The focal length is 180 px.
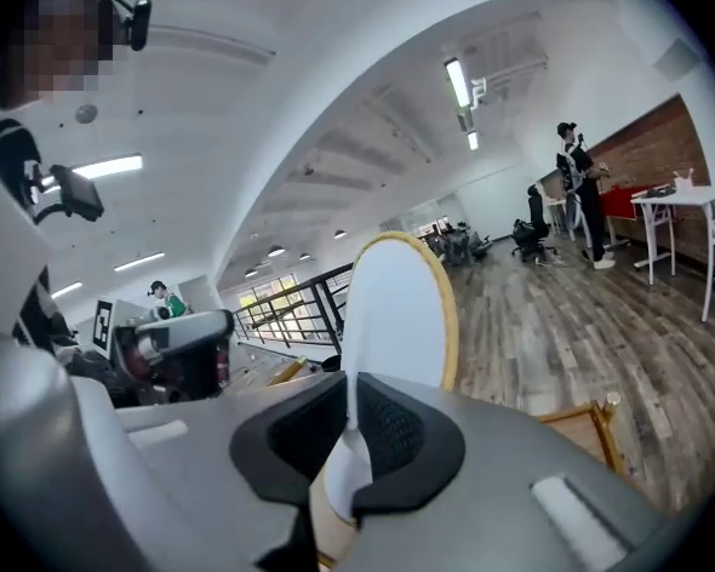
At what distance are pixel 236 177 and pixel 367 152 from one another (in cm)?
333.3

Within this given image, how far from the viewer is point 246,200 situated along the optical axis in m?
2.026

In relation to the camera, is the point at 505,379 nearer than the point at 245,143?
Yes

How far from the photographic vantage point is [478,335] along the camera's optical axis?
1471mm

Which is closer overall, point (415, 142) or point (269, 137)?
point (269, 137)

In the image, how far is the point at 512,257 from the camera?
2.951m

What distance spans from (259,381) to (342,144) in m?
4.740

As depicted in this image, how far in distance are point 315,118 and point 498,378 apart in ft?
7.292

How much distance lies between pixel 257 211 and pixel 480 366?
113.74 inches

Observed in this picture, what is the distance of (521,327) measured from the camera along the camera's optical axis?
4.084 ft

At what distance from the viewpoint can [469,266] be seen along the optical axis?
3742mm

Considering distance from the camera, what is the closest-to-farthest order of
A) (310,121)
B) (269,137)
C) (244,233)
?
(310,121), (269,137), (244,233)

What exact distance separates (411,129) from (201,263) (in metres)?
6.329

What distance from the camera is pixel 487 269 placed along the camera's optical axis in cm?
297.6

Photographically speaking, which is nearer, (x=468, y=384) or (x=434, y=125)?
(x=468, y=384)

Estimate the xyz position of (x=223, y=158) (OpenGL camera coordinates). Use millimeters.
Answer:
(-2170, 2069, -2177)

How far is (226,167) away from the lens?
224.1 cm

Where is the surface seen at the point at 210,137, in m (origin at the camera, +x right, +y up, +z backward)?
(-2.135, 2.150, -1.736)

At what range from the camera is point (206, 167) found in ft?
7.379

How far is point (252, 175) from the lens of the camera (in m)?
1.792

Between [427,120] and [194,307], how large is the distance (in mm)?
7413

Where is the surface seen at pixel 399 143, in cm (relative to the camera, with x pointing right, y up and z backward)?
(107.3, 359.5, -385.7)

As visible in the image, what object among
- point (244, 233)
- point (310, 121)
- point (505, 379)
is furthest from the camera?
point (244, 233)
